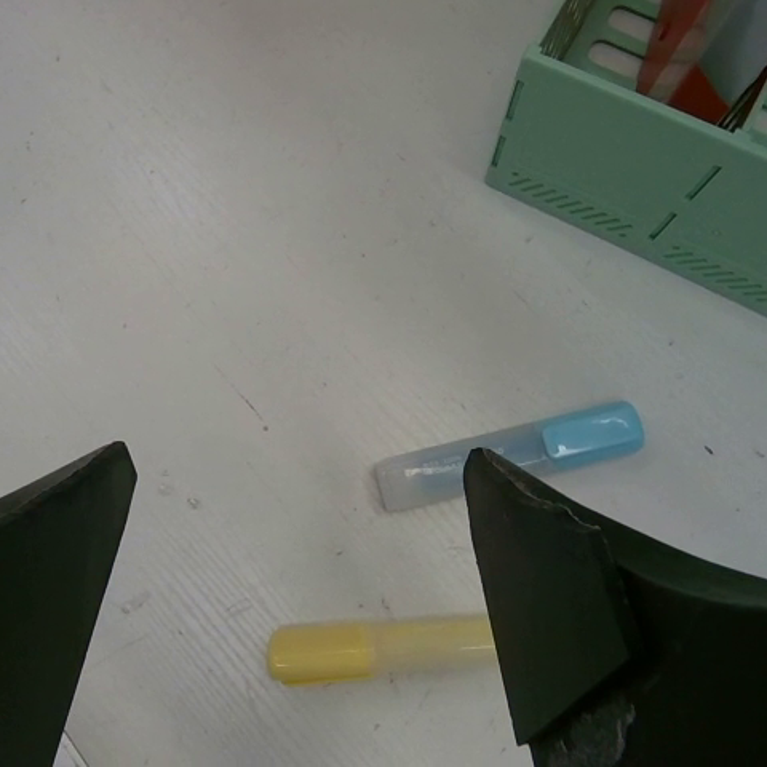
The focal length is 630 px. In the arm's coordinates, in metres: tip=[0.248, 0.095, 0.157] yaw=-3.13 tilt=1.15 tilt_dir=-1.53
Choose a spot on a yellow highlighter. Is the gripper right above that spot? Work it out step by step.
Yellow highlighter: at (310, 654)
Where the gripper would land: (328, 508)
Offset right in the image ≈ -0.006 m
Offset up in the image ≈ -0.061 m
Image right, in the arm's axes = (cos(yaw), sin(yaw)) = (cos(-3.13), sin(-3.13)) = (-1.000, -0.012)
Image up, in the arm's axes = (-sin(yaw), cos(yaw)) = (0.012, -1.000)
Move = offset right · image right + offset up · image up = -0.006 · (-1.000, -0.012) + (-0.061) · (0.012, -1.000) = (0.005, 0.061) m
Target = tip + move = (0.248, 0.095) + (0.005, 0.061) = (0.253, 0.156) m
Length of the move = √(0.005² + 0.061²) = 0.061 m
Lined up (within 0.02 m)? 0.061 ≥ 0.02, so no
